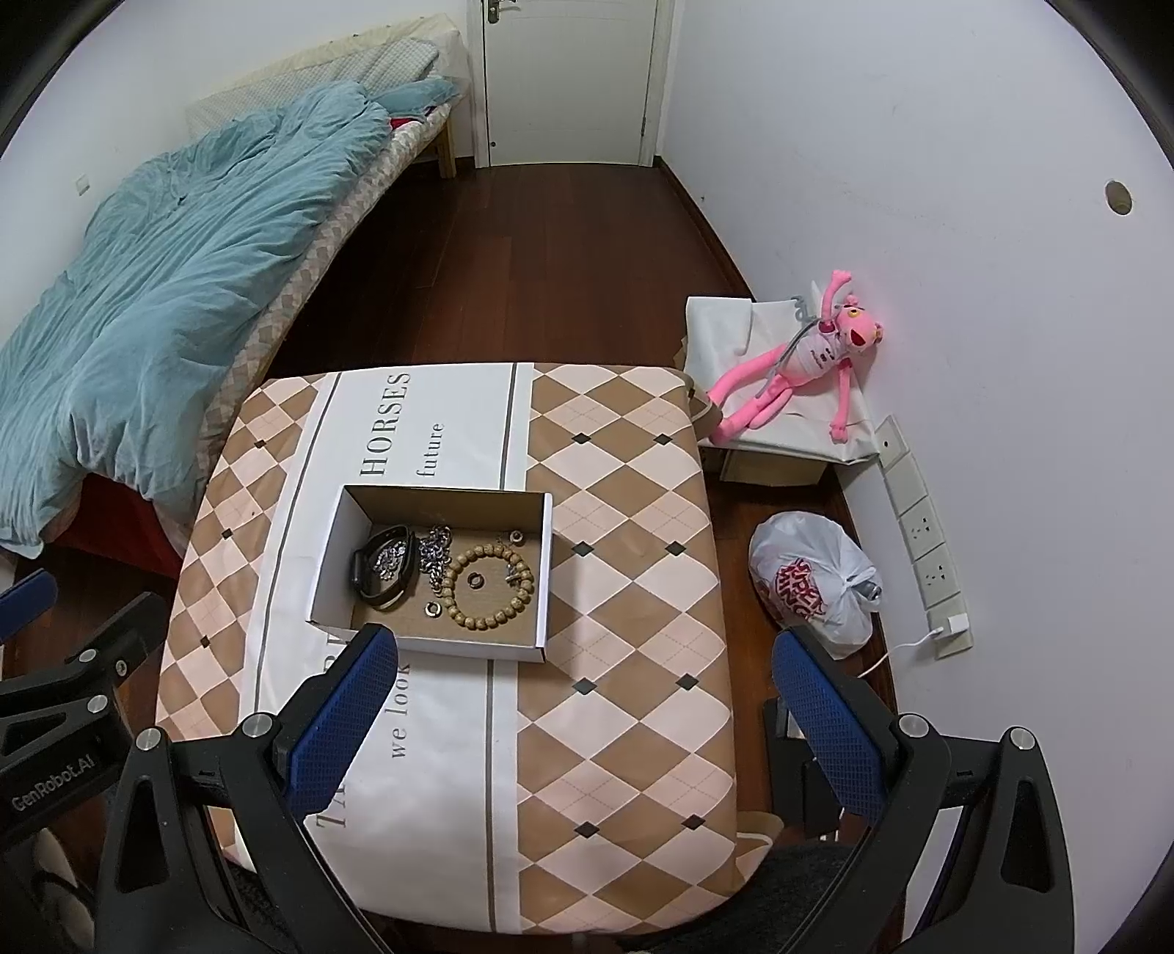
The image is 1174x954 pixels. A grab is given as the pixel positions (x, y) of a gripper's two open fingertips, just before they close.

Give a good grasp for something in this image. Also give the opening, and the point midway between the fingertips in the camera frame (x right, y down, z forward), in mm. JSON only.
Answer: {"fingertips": [[388, 575], [474, 597]], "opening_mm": 82, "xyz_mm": [-130, 74, 365]}

